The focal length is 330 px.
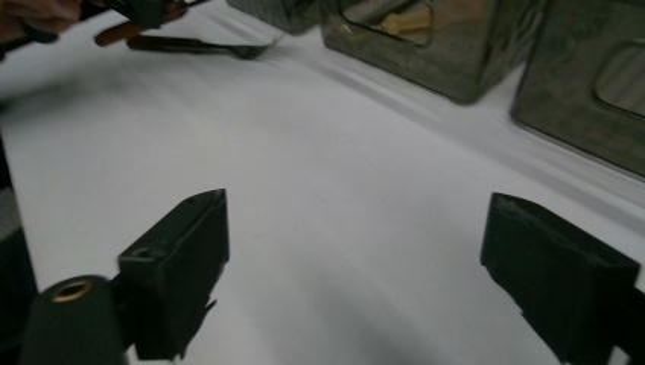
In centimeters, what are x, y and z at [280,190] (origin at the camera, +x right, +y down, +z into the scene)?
(-2.5, 0.5, 19.8)

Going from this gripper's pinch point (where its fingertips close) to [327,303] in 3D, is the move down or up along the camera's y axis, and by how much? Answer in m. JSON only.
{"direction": "down", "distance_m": 0.049}

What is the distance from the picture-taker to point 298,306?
0.152 m

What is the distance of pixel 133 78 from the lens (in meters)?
0.325

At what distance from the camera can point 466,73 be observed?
0.657 feet

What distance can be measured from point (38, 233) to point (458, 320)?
0.833ft

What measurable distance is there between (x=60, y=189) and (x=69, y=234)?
2.00 inches

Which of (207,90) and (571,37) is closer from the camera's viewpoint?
(571,37)

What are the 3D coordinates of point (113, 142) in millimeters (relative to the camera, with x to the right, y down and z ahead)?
(-167, -32, 262)

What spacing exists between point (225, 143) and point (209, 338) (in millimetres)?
131

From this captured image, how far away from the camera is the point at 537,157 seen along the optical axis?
179 mm

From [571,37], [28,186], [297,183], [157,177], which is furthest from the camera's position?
[28,186]

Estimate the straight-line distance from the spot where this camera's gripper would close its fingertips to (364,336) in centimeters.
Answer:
6.5

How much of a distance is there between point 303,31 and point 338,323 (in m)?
0.270

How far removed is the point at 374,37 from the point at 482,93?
8.4 cm

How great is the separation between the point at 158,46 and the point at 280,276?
303 millimetres

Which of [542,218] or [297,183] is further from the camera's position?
[297,183]

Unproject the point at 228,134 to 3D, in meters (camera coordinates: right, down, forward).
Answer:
(-0.068, -0.035, 0.241)

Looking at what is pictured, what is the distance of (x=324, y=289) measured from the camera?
0.509 ft

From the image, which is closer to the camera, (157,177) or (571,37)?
(571,37)

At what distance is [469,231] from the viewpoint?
0.523 ft

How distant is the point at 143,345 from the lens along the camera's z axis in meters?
0.066

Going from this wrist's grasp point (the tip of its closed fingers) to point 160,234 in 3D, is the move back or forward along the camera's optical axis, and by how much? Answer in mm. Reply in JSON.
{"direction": "back", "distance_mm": 42}

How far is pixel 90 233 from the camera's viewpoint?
205mm

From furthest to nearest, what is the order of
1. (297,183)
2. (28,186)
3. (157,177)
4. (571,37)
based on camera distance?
(28,186), (157,177), (297,183), (571,37)

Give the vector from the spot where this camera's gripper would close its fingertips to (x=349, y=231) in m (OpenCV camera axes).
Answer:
(0.005, 0.019, 0.060)

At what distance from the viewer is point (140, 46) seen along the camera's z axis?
0.356 meters
